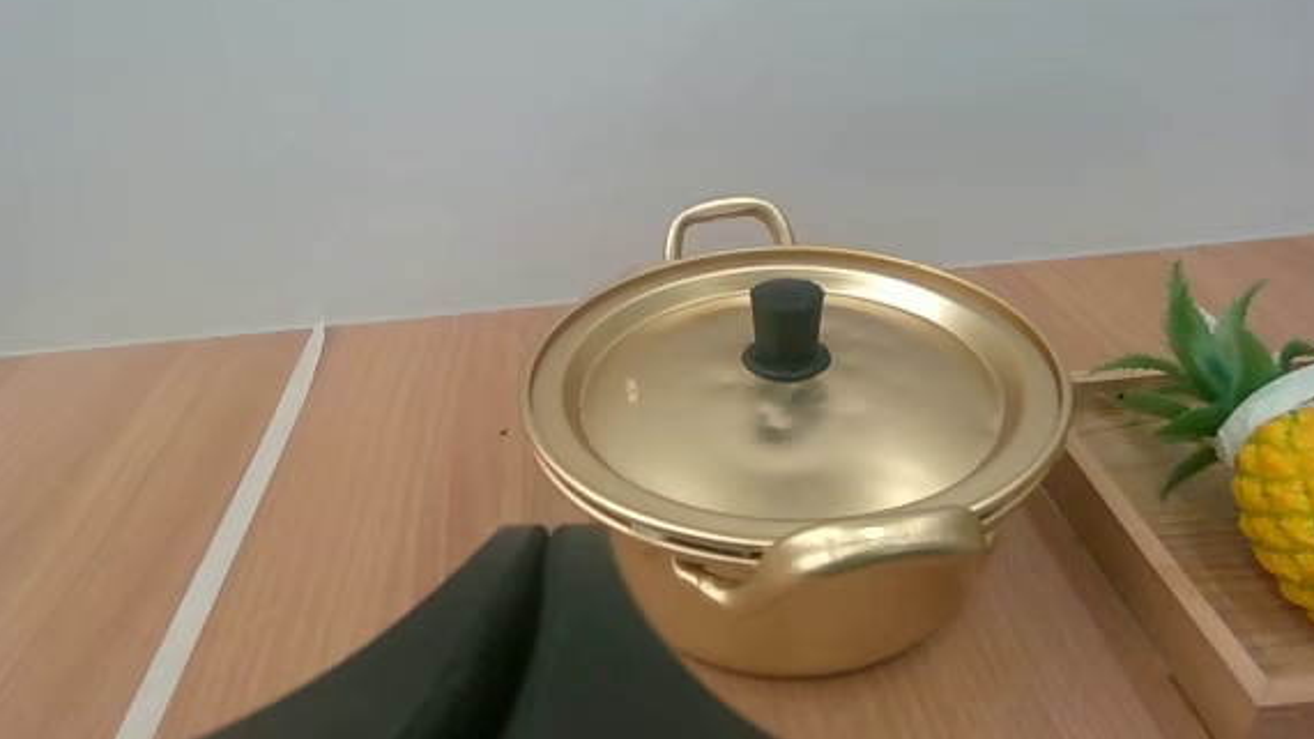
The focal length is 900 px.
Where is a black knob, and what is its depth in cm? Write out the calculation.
Pixel: (785, 328)
Opposite edges: (787, 279), (787, 381)
Size in the image = 381 - 279 = 102 px
Actual size ≈ 3.2 cm
Distance = focal length · actual size / size in the image = 900 · 3.2 / 102 = 28.2 cm
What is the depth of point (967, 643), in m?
0.283
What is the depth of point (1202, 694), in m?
0.253
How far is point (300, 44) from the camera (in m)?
0.412
